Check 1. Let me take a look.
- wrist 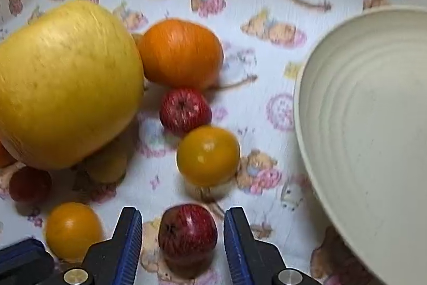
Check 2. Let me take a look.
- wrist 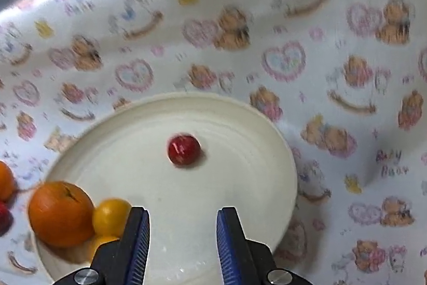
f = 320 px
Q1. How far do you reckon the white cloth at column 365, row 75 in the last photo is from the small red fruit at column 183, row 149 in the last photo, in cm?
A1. 15.3 centimeters

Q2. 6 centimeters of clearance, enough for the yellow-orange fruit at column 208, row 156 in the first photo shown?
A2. yep

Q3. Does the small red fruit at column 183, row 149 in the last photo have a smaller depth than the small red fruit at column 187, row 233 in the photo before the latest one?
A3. nope

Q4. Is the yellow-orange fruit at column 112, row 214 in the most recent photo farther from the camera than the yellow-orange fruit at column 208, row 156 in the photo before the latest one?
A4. yep

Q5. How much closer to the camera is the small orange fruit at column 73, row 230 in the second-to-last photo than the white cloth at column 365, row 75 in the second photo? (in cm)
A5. 8.2 centimeters

